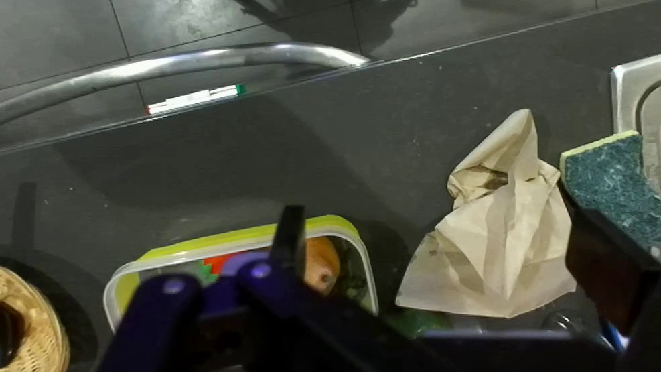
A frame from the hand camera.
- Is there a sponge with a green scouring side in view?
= Yes, there is one on the right, beside the sink.
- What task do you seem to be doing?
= I seem to be reaching toward a plastic container on the counter, perhaps to pick something out of it or put something in.
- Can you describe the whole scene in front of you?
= I'm looking down at a dark countertop that holds a clear container with a yellow-green rim and colourful items inside, a crumpled piece of paper, a sponge and part of a woven basket. The edge of a metal sink shows on the right, and a curved metal bar and a marker are near the far edge. My dark gripper covers part of the view at the bottom.
- How much is the distance from the point at column 24, row 311 to the crumpled light-brown paper @ column 497, row 247 (centimeters)? Number only.
= 48.3
- I need to know: is the point at column 24, row 311 over 90 cm from the camera?
= no
- Is the point at column 104, row 332 nearer to the camera than the point at column 255, row 358, or the other way round?
= point at column 255, row 358
- For this image, determine the depth of the crumpled light-brown paper @ column 497, row 247. (in centimeters) Number only.
= 40.8
